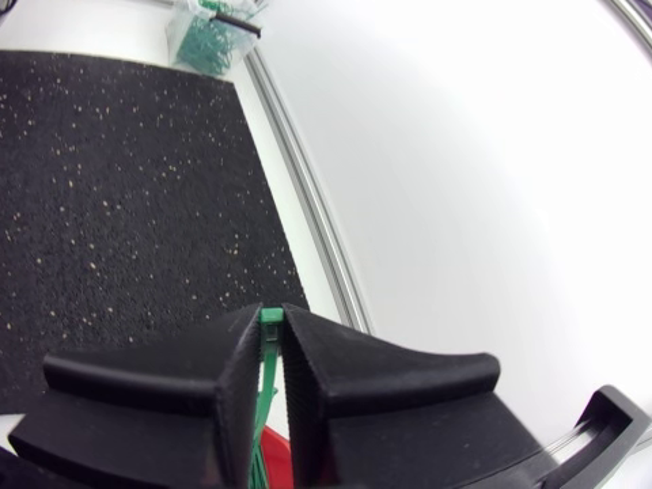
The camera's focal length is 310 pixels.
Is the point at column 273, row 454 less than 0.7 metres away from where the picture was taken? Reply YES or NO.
YES

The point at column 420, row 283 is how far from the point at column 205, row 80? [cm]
60 centimetres

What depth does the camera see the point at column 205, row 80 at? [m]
0.57 metres

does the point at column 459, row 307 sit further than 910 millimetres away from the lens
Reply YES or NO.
NO

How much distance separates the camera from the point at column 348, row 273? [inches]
23 inches

